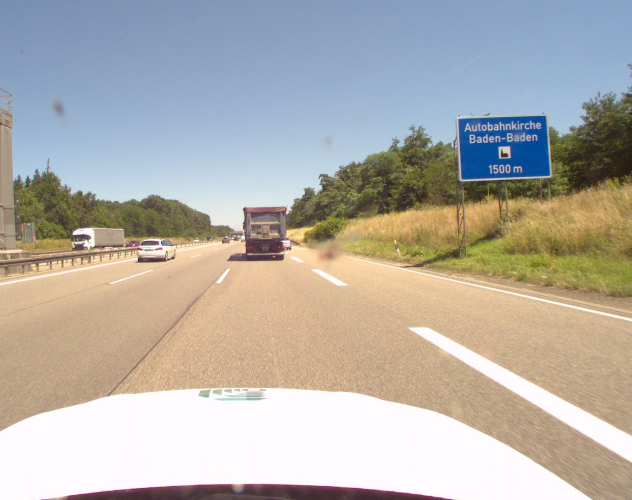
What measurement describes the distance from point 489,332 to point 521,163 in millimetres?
14759

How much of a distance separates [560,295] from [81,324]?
10653mm

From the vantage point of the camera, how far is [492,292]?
11588 millimetres

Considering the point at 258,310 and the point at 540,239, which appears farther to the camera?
the point at 540,239

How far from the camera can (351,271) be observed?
18.2 metres

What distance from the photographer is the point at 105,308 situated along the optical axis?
8609mm

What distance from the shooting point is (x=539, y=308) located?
9.46 metres

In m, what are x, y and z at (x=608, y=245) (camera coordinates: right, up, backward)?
(7.87, 0.17, -13.71)

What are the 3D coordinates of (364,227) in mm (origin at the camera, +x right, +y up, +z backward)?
(4177, 2171, -41748)

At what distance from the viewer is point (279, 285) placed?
12.9 meters

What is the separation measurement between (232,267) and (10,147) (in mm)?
12341

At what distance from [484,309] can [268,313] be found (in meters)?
4.27

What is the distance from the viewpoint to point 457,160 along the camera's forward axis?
63.9ft

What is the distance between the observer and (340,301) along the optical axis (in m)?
9.92

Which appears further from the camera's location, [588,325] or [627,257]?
[627,257]

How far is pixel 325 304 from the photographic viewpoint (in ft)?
31.4

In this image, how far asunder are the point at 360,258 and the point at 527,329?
20423mm

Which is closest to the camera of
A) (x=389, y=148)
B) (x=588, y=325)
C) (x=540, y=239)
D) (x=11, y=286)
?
(x=588, y=325)

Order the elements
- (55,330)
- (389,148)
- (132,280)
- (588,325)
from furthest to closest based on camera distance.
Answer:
(389,148)
(132,280)
(588,325)
(55,330)

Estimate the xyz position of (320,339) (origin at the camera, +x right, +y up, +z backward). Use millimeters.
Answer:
(-4, -1285, -6295)

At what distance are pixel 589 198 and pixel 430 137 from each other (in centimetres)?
6134

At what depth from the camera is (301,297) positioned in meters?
10.7
